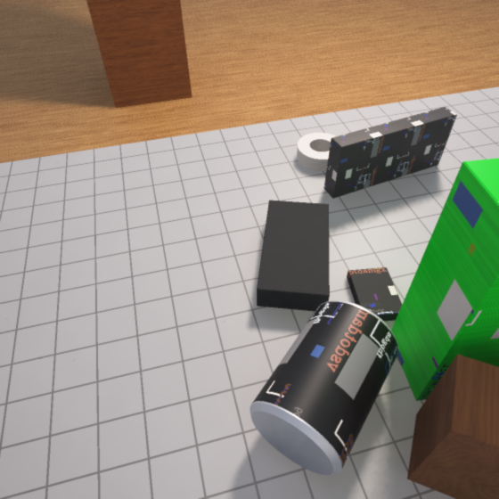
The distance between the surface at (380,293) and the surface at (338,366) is 140 millimeters.
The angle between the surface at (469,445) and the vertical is 0 deg.
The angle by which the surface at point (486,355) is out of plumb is 0 deg.
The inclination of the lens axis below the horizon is 47 deg.
